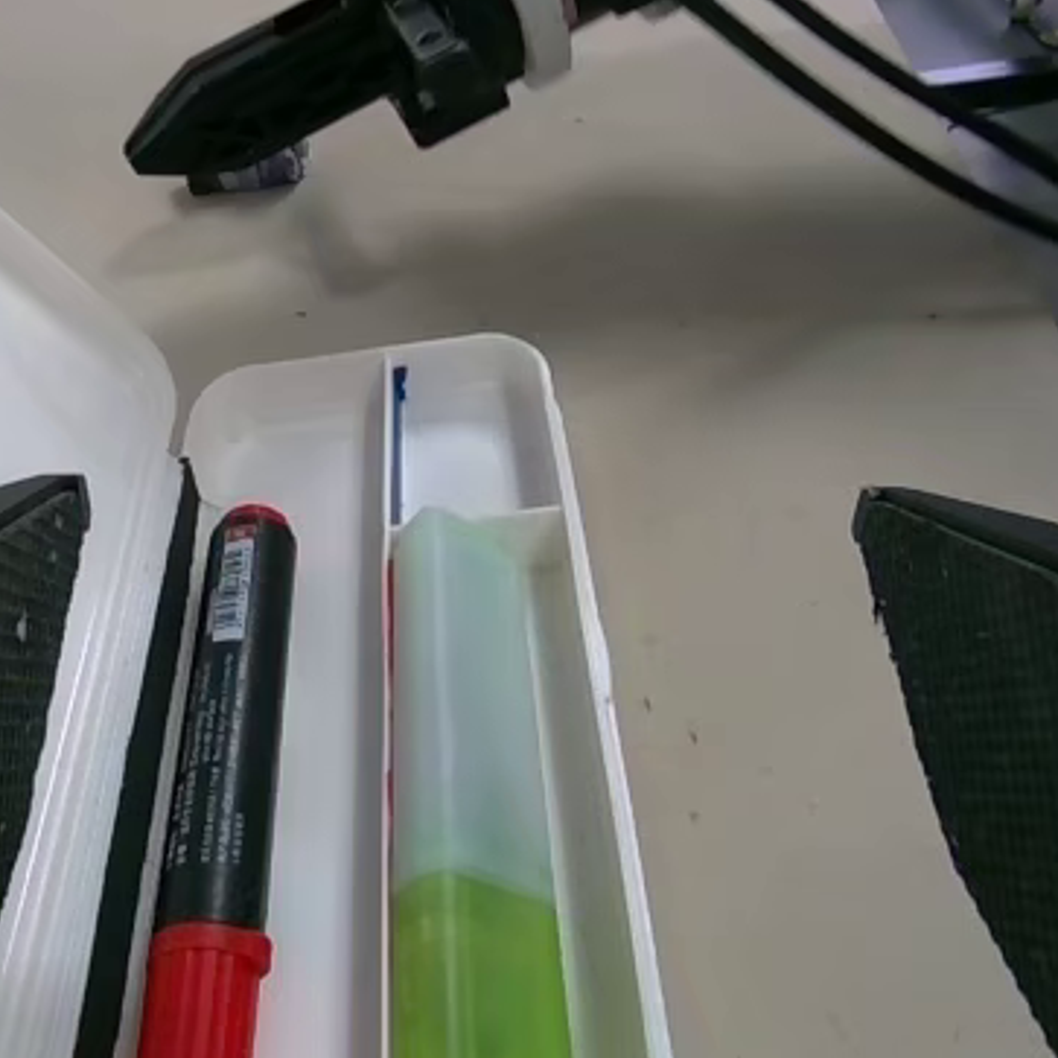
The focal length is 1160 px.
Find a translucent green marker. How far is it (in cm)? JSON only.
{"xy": [479, 1004], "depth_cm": 16.5}
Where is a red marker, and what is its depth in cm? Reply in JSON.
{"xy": [208, 960], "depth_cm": 17.8}
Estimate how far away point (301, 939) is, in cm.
19.6
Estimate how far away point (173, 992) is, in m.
0.175
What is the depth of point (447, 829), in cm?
18.5
